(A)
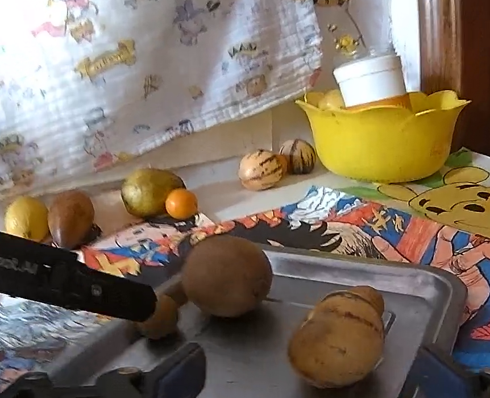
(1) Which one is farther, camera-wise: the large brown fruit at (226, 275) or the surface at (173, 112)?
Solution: the surface at (173, 112)
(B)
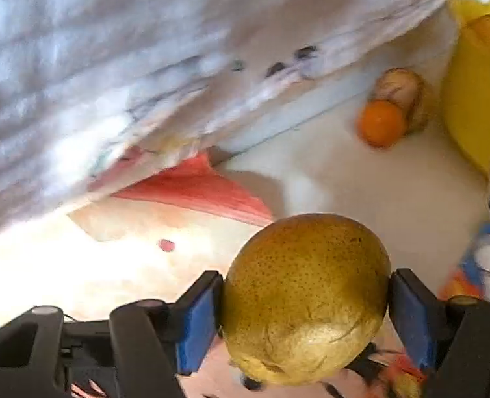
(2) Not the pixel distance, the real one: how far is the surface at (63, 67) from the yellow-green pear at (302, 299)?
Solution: 81 millimetres
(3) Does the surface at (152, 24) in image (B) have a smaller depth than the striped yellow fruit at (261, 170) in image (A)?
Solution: yes
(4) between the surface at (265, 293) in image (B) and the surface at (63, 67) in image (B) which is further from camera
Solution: the surface at (265, 293) in image (B)
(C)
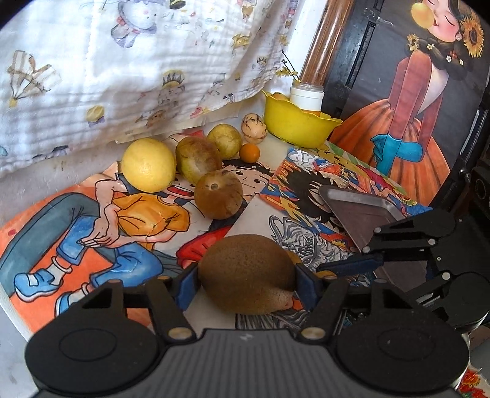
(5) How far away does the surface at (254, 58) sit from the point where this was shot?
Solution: 360 millimetres
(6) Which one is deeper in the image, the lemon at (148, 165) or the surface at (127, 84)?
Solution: the lemon at (148, 165)
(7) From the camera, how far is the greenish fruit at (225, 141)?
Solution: 312 millimetres
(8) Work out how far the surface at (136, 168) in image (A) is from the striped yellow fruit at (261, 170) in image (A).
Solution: 155 millimetres
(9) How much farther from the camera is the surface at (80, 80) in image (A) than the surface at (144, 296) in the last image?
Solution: 334 millimetres
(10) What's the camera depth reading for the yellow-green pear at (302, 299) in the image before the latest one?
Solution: 123 millimetres
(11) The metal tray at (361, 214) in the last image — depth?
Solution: 343 millimetres
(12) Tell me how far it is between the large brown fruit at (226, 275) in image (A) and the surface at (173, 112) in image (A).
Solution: 304 millimetres
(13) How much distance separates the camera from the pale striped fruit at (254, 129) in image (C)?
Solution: 429 millimetres
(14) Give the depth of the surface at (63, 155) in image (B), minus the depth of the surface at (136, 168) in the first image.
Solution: -394 millimetres
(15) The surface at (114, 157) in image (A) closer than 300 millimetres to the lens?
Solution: no
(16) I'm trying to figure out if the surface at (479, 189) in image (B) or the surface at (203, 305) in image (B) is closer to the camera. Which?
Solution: the surface at (203, 305) in image (B)
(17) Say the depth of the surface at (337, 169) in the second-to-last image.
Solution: 308 millimetres
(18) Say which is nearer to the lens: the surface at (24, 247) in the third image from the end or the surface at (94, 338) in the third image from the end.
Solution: the surface at (24, 247) in the third image from the end
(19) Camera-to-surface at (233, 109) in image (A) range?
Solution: 532 millimetres
